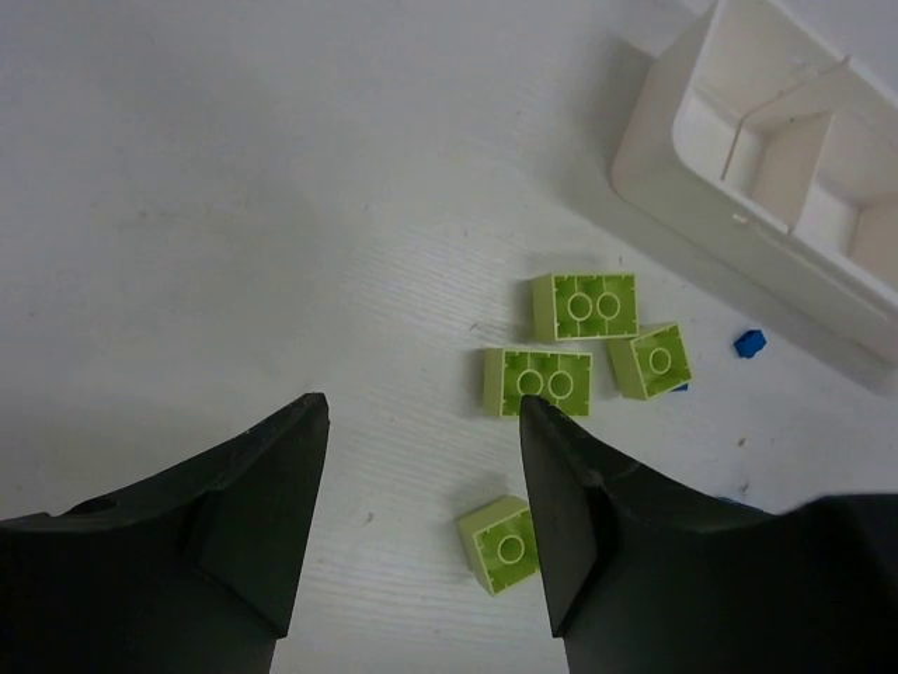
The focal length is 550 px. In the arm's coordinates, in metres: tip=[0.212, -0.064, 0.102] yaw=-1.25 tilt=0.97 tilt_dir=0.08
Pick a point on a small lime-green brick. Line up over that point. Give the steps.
Small lime-green brick: at (497, 532)
Spot straight below the gripper: (366, 391)
Error right in the picture ~ 0.057 m
Error up in the picture ~ -0.064 m
Picture right, in the arm's axes = (cos(yaw), sin(yaw)) = (cos(-1.25), sin(-1.25)) = (0.315, -0.949)
Picture up, in the arm's axes = (-sin(yaw), cos(yaw)) = (0.949, 0.315)
Move = error right * picture right + error up * picture up = 0.057 * (0.315, -0.949) + (-0.064) * (0.949, 0.315) = (-0.043, -0.074) m
Target = tip + move = (0.212, -0.064) + (-0.043, -0.074) = (0.169, -0.138) m
Distance to move = sqrt((-0.043)**2 + (-0.074)**2) = 0.086 m
Lined up before moving (within 0.02 m)? 0.086 >= 0.02, so no
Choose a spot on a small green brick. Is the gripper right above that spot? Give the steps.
Small green brick: at (559, 378)
Spot straight below the gripper: (366, 391)
Error right in the picture ~ 0.088 m
Error up in the picture ~ 0.005 m
Picture right, in the arm's axes = (cos(yaw), sin(yaw)) = (cos(-1.25), sin(-1.25)) = (0.315, -0.949)
Picture up, in the arm's axes = (-sin(yaw), cos(yaw)) = (0.949, 0.315)
Move = error right * picture right + error up * picture up = 0.088 * (0.315, -0.949) + 0.005 * (0.949, 0.315) = (0.032, -0.082) m
Target = tip + move = (0.212, -0.064) + (0.032, -0.082) = (0.244, -0.146) m
Distance to move = sqrt(0.032**2 + (-0.082)**2) = 0.088 m
Lined up (within 0.02 m)? 0.088 >= 0.02, so no
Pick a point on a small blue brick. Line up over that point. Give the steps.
Small blue brick: at (752, 340)
Spot straight below the gripper: (366, 391)
Error right in the picture ~ 0.221 m
Error up in the picture ~ 0.025 m
Picture right, in the arm's axes = (cos(yaw), sin(yaw)) = (cos(-1.25), sin(-1.25)) = (0.315, -0.949)
Picture up, in the arm's axes = (-sin(yaw), cos(yaw)) = (0.949, 0.315)
Move = error right * picture right + error up * picture up = 0.221 * (0.315, -0.949) + 0.025 * (0.949, 0.315) = (0.093, -0.202) m
Target = tip + move = (0.212, -0.064) + (0.093, -0.202) = (0.305, -0.266) m
Distance to move = sqrt(0.093**2 + (-0.202)**2) = 0.222 m
Lined up before moving (within 0.02 m)? 0.222 >= 0.02, so no
